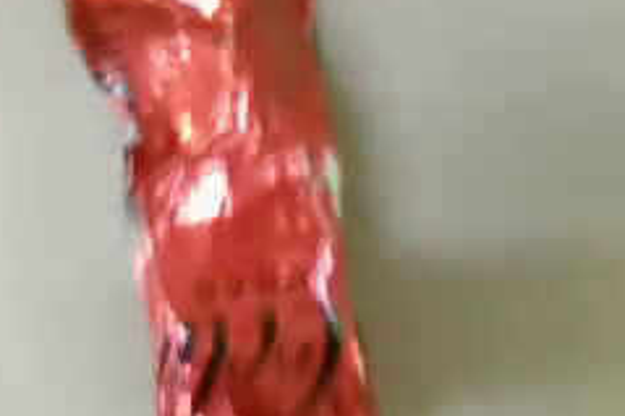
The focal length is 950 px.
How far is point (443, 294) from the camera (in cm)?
22.7
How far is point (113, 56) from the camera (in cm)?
17.8
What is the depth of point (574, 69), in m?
0.213
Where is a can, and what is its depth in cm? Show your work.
Location: (236, 375)
Edge pixels: (139, 256), (341, 228)
Apparent span = √((341 − 139)² + (256 − 228)²) = 204 px
Physical span ≈ 4.1 cm
Distance = focal length × physical span / apparent span = 950 × 4.1 / 204 = 19.1 cm
